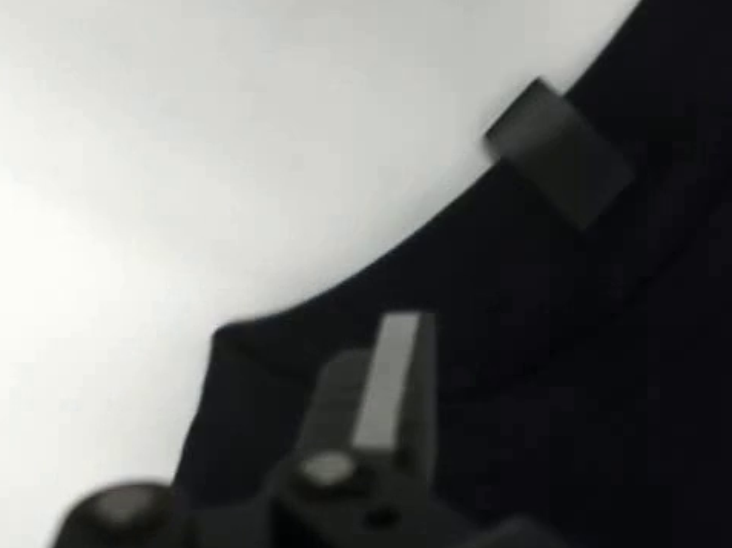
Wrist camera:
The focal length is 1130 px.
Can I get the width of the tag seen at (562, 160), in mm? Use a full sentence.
The width of the tag seen at (562, 160) is 23 millimetres.
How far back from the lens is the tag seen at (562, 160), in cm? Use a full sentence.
The tag seen at (562, 160) lies at roughly 30.5 centimetres from the camera.
